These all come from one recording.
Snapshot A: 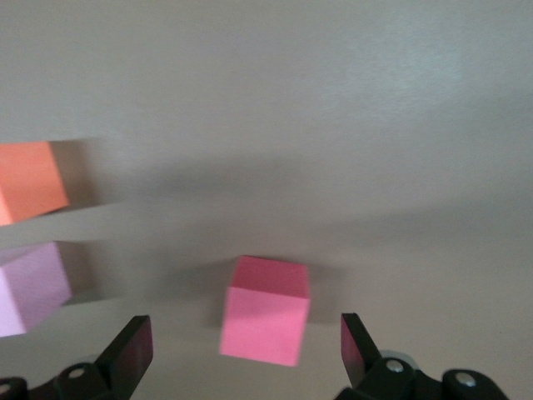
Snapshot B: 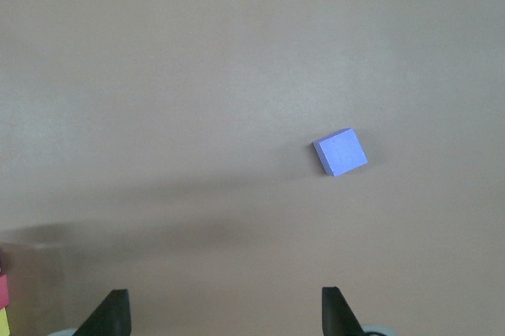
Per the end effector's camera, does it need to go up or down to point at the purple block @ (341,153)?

Up

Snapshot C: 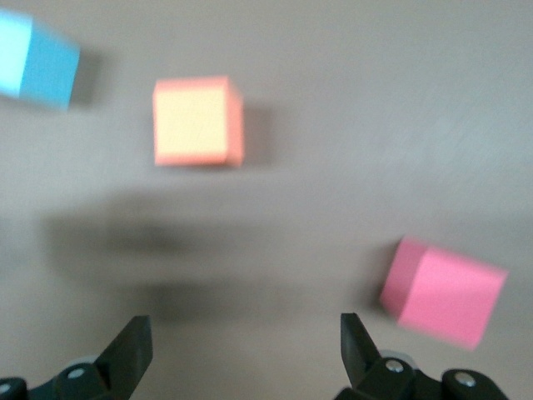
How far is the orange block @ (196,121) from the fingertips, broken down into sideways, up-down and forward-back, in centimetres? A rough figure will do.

Left: 4 centimetres, up: 11 centimetres, forward: 10 centimetres

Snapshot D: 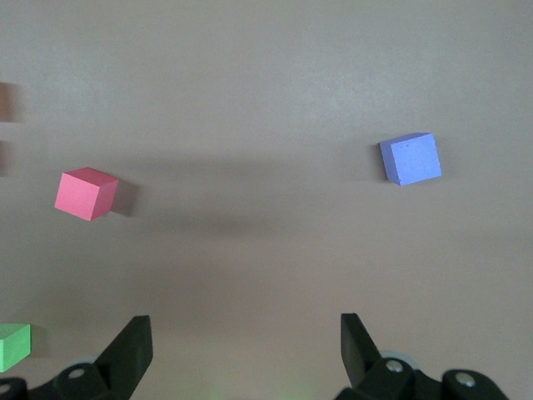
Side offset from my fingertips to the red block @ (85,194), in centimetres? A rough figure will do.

Left: 26 centimetres

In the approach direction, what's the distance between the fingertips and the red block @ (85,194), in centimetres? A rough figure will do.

About 33 centimetres

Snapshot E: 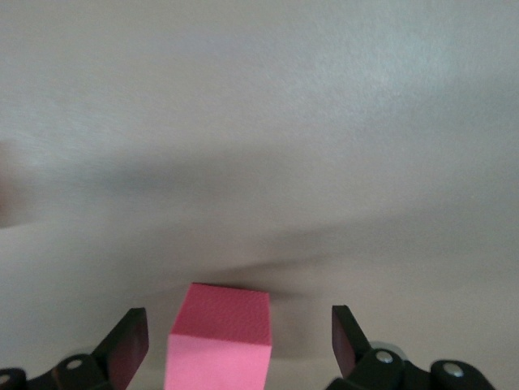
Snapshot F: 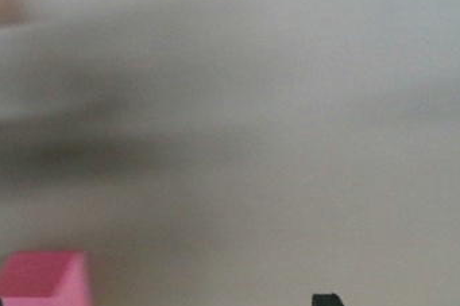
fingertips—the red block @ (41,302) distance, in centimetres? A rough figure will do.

About 25 centimetres

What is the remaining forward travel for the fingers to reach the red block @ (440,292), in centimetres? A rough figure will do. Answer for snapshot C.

About 7 centimetres

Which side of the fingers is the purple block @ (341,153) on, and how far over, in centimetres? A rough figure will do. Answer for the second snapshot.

Right: 16 centimetres

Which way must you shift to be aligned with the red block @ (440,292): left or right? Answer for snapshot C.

Right

